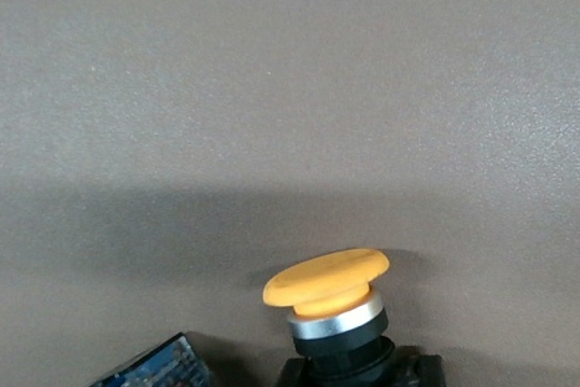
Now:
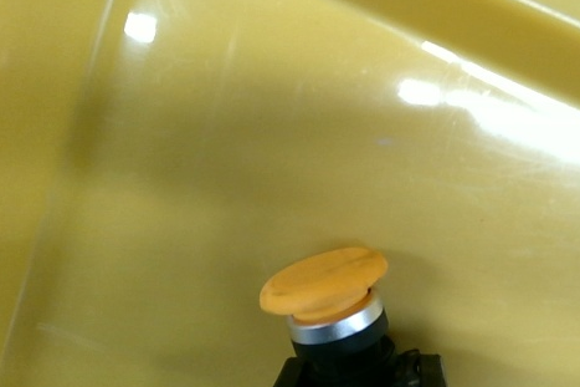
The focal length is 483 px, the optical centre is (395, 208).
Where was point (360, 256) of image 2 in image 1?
moved
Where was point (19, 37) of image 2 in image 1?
out of view
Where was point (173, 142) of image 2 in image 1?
out of view
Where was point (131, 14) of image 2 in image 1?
out of view
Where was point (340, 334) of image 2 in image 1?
moved
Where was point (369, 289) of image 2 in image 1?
moved
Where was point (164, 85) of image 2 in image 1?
out of view
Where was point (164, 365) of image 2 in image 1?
out of view
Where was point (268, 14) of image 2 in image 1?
out of view
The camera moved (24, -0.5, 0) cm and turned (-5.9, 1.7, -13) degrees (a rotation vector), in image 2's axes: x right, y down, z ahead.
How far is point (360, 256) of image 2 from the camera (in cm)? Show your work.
Same point in image 1: it moved, so can't triangulate
Depth by eye: about 14.9 cm
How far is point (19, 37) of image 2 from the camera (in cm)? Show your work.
Same point in image 1: out of view, so can't triangulate
Depth by eye: about 13.3 cm
